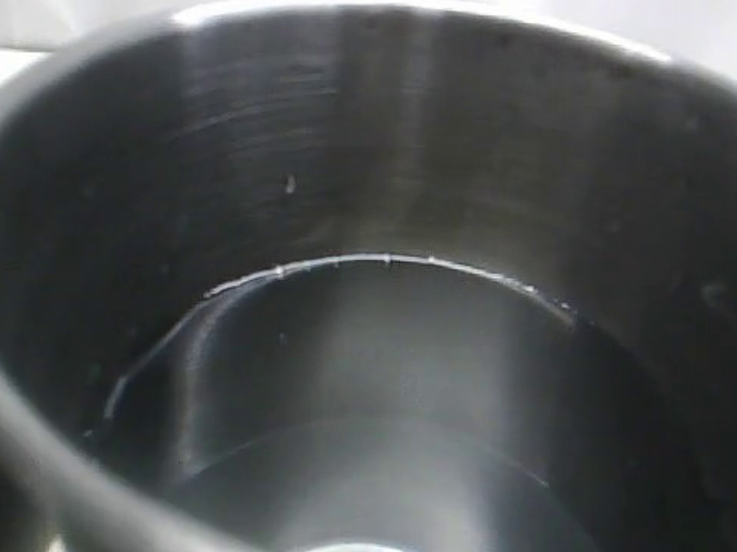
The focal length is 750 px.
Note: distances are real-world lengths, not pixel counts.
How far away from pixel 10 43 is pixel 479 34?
373mm

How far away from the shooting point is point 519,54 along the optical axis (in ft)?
0.352

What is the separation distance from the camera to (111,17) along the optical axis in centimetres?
40.2

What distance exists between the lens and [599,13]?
1.401ft

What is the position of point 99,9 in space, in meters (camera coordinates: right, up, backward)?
(-0.140, 0.138, -0.398)

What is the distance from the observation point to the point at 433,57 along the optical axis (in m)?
0.109

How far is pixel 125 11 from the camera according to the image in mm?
400

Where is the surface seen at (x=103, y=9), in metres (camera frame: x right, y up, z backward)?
(-0.137, 0.139, -0.398)

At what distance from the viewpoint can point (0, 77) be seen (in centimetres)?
38.2

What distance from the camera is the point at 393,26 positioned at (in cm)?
10.6

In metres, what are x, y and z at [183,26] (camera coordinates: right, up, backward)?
(-0.023, 0.031, -0.093)

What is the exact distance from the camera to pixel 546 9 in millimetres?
423

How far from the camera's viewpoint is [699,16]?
0.435 metres
